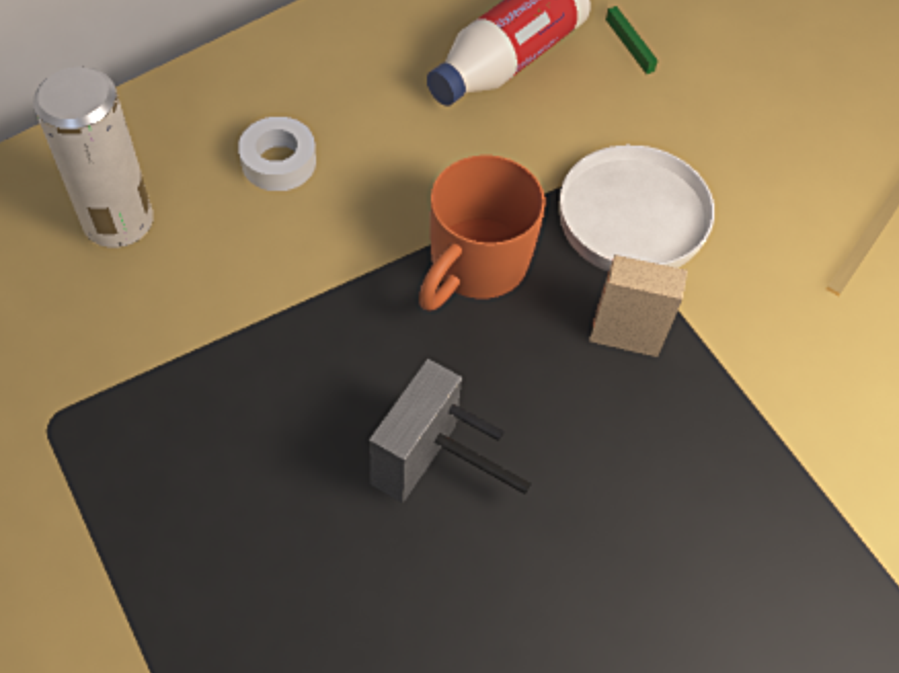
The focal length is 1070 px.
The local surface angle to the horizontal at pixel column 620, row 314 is 90°.
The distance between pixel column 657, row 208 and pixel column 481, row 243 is 174 millimeters.
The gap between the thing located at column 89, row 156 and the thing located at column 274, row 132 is 76 millimeters.
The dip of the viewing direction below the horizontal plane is 58°.
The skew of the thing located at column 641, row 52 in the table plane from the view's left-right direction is 65°.
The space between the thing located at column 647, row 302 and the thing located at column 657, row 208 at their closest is 36 millimeters.
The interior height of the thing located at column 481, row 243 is 65 millimeters.
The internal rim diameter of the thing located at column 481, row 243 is 74 millimeters.
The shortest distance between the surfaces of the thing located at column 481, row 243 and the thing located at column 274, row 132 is 112 millimeters.
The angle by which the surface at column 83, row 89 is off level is 0°.
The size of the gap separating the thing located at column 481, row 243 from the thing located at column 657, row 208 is 28 millimeters.
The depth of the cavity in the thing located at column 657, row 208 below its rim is 13 millimeters.
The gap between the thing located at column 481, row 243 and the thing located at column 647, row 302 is 55 millimeters.
